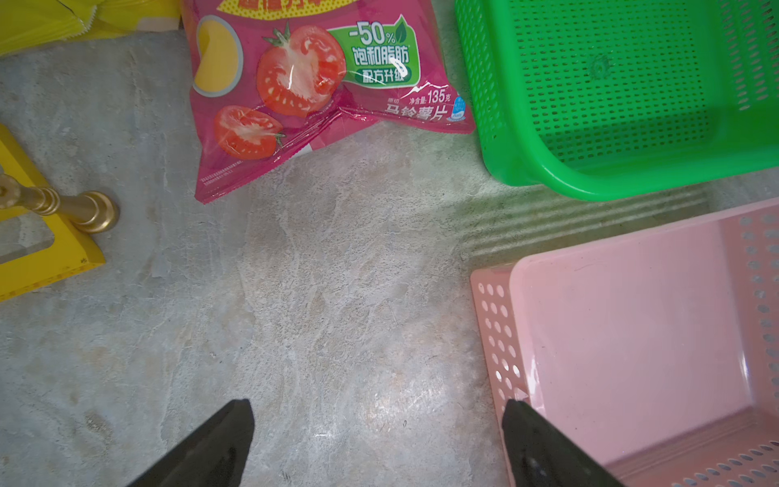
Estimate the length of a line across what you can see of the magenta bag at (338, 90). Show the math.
Actual span ≈ 16.3 cm
Edges: (191, 101), (448, 83)
Span in the image = sqrt((448 - 191)^2 + (101 - 83)^2) = 258 px
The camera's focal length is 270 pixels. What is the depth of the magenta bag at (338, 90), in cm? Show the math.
Distance = focal length * actual span / span in the image = 270 * 16.3 / 258 = 17.1 cm
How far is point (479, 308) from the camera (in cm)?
24.8
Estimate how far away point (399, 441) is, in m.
0.244
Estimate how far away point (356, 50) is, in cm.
15.9
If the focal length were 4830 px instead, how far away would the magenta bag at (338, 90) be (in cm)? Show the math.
Distance = focal length * actual span / span in the image = 4830 * 16.3 / 258 = 305.2 cm
